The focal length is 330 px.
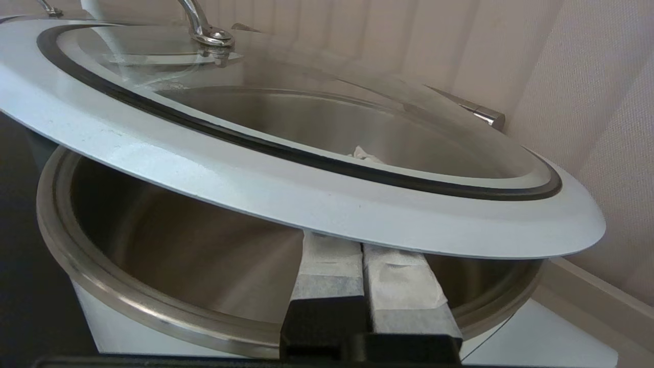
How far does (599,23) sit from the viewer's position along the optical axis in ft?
0.879

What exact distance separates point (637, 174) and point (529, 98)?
0.352ft

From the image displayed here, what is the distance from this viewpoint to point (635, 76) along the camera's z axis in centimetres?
25.7

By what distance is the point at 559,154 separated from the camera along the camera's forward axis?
30.5 centimetres

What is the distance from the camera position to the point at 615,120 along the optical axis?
269 mm

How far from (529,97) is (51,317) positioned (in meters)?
0.434

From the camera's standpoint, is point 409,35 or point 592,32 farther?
point 409,35

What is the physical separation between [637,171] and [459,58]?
195 millimetres

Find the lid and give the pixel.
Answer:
(306, 193)

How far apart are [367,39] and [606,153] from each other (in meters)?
0.308

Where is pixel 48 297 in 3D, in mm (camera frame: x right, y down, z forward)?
(-203, 81, 236)

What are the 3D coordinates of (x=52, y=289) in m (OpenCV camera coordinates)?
(-0.206, 0.077, 0.242)

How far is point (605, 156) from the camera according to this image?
10.97 inches

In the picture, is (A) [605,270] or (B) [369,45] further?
(B) [369,45]

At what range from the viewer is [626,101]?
263 mm

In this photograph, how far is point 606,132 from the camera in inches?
10.84

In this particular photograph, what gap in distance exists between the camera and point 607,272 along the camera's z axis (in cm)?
29.9
